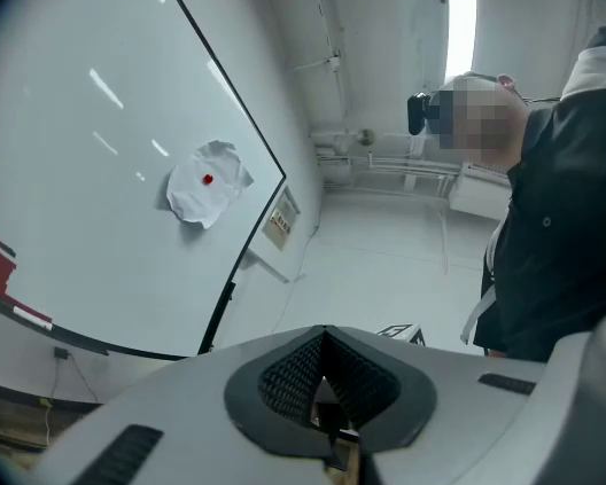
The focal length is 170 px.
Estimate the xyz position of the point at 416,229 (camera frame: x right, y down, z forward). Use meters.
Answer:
(1.487, -0.166, 2.000)

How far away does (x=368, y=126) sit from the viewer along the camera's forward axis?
164.5 cm

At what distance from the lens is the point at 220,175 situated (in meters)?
0.56

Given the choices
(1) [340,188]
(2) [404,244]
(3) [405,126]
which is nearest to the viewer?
(3) [405,126]

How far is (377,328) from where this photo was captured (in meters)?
1.59

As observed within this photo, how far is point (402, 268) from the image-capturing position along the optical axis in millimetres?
1818

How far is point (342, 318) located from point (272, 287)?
846 mm

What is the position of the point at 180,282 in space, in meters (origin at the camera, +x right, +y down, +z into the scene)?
(-0.388, 0.126, 0.490)

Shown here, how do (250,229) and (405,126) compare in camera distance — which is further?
(405,126)

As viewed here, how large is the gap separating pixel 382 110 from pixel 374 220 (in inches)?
54.39

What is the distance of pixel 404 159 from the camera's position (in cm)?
185.1

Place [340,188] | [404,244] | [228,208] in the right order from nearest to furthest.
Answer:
1. [228,208]
2. [404,244]
3. [340,188]

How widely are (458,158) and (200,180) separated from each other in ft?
8.33

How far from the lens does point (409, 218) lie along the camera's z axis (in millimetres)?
2112

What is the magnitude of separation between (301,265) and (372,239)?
39.01 inches

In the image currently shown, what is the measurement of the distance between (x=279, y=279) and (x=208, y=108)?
1.79 m

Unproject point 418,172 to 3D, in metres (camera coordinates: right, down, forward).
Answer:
(1.517, -0.941, 1.907)

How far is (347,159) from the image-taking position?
6.905ft

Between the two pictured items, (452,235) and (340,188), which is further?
(340,188)

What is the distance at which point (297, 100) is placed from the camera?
1611mm

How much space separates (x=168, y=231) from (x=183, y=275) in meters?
0.15

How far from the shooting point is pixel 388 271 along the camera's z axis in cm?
186.0

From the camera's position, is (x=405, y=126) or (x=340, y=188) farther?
(x=340, y=188)
